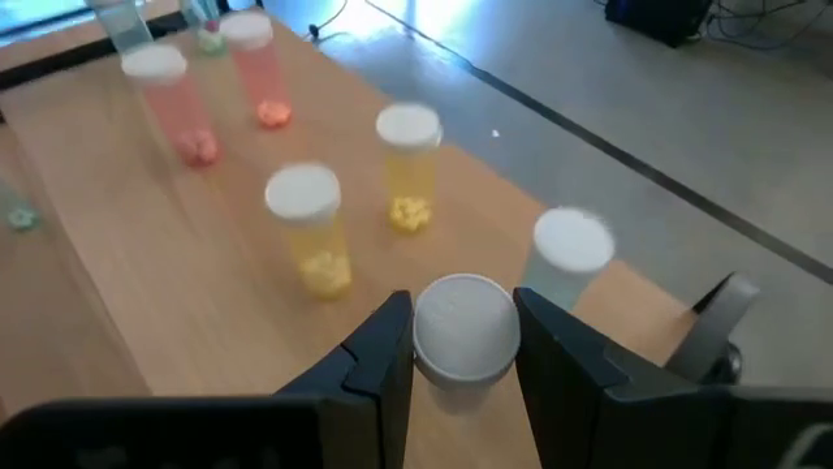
Before I pick it up, is the white cap at (x=574, y=239) wider than 0.048 metres?
(A) Yes (B) No
Answer: (B)
closest to cam between the pink bottle at (x=154, y=64) and the white cap at (x=574, y=239)?
(A) the white cap (B) the pink bottle
Answer: (A)
How wide does the hand have to open to take the pink bottle at (x=154, y=64)?
(A) 0.043 metres (B) 0.026 metres
Answer: (B)
Now find how far the yellow bottle at (x=302, y=188) is from the pink bottle at (x=154, y=64).
(A) 0.178 metres (B) 0.117 metres
Answer: (B)
